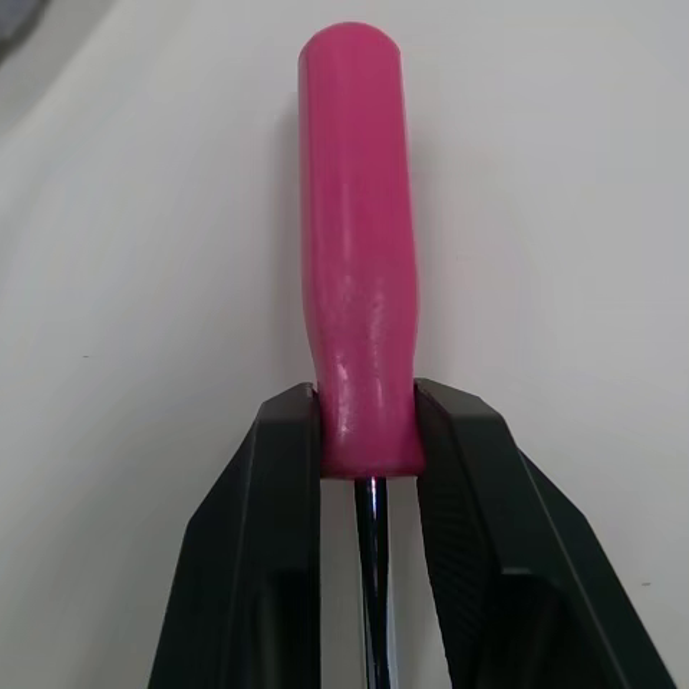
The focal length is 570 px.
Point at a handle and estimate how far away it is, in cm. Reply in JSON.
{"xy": [355, 289], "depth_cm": 9.5}
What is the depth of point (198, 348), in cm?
11.2
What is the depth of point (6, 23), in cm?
12.7
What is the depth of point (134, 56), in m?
0.13
